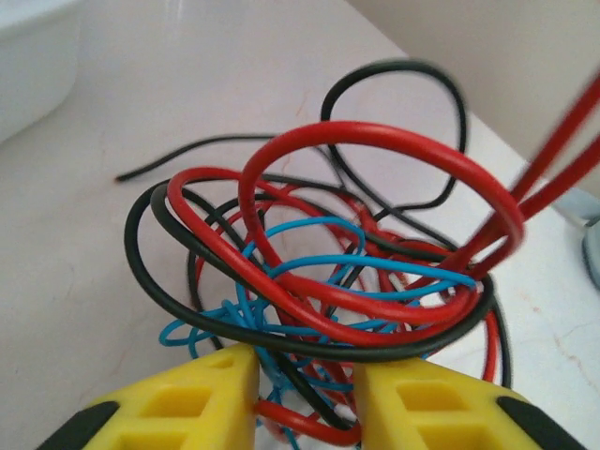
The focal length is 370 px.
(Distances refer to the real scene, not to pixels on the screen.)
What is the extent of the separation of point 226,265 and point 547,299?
0.272 m

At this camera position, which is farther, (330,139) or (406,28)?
(406,28)

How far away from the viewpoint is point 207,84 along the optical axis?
9.15 inches

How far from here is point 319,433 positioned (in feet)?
0.283

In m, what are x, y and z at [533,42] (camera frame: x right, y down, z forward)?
(0.243, -0.190, 0.380)

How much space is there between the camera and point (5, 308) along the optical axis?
0.127 metres

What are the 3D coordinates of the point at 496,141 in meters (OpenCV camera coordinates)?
(0.199, -0.085, 0.372)

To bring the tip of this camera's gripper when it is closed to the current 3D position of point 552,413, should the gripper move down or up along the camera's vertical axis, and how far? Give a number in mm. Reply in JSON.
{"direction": "down", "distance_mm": 73}

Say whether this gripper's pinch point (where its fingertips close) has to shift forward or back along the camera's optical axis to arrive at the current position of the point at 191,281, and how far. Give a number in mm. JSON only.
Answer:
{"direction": "forward", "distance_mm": 66}

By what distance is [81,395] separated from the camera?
0.405 ft

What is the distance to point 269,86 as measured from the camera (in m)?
0.259

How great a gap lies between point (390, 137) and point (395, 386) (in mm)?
45

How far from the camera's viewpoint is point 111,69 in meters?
0.205

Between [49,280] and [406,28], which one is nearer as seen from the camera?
[49,280]

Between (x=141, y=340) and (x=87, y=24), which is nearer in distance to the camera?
(x=141, y=340)

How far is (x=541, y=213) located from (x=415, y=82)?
169mm

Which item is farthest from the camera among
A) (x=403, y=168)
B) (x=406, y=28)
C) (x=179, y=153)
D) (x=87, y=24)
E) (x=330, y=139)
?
(x=406, y=28)

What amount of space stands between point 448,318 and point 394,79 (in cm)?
31.6

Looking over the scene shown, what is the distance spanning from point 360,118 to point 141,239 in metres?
0.193

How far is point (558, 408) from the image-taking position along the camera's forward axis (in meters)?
0.212

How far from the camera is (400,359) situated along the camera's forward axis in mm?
73

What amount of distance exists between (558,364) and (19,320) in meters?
0.288

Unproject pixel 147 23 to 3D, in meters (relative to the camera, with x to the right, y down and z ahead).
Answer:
(-0.100, -0.131, 0.239)

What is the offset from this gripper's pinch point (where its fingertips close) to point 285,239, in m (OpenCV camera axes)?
(-0.010, -0.027, 0.101)

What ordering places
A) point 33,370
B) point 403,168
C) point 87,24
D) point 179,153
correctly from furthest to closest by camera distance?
point 403,168, point 87,24, point 179,153, point 33,370

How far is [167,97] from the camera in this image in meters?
0.212

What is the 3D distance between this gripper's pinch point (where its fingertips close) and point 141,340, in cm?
7.8
